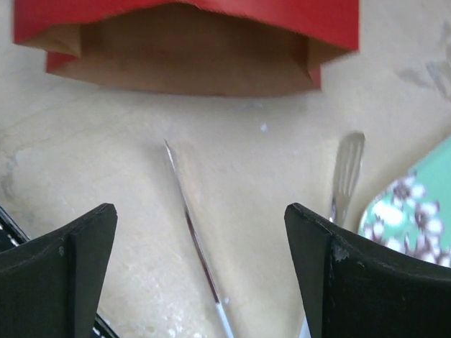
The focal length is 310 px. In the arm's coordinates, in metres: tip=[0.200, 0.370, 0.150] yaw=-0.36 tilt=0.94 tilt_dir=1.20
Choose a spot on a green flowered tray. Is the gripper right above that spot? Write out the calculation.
Green flowered tray: at (434, 217)
Going straight down, the gripper lands at: (200, 200)
Offset right in the picture ≈ 0.220 m
Offset up in the picture ≈ -0.018 m
Picture right, in the arm's axes = (cos(yaw), sin(yaw)) = (cos(-0.36), sin(-0.36)) = (0.936, -0.352)
Picture up, in the arm's axes = (-sin(yaw), cos(yaw)) = (0.352, 0.936)
Move = offset right × picture right + offset up × picture up = 0.220 × (0.936, -0.352) + (-0.018) × (0.352, 0.936) = (0.200, -0.094) m
Target = tip + move = (0.200, 0.370) + (0.200, -0.094) = (0.400, 0.276) m
Distance to move = √(0.200² + (-0.094)²) = 0.221 m
Lined up (within 0.02 m)? 0.221 ≥ 0.02, so no
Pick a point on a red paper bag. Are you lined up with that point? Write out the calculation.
Red paper bag: at (192, 47)
Going straight down, the gripper lands at: (200, 200)
Offset right in the picture ≈ -0.007 m
Offset up in the picture ≈ 0.141 m
Picture right, in the arm's axes = (cos(yaw), sin(yaw)) = (cos(-0.36), sin(-0.36)) = (0.936, -0.352)
Picture up, in the arm's axes = (-sin(yaw), cos(yaw)) = (0.352, 0.936)
Move = offset right × picture right + offset up × picture up = -0.007 × (0.936, -0.352) + 0.141 × (0.352, 0.936) = (0.043, 0.134) m
Target = tip + move = (0.200, 0.370) + (0.043, 0.134) = (0.243, 0.504) m
Distance to move = √(0.043² + 0.134²) = 0.141 m
Lined up (within 0.02 m)? 0.141 ≥ 0.02, so no
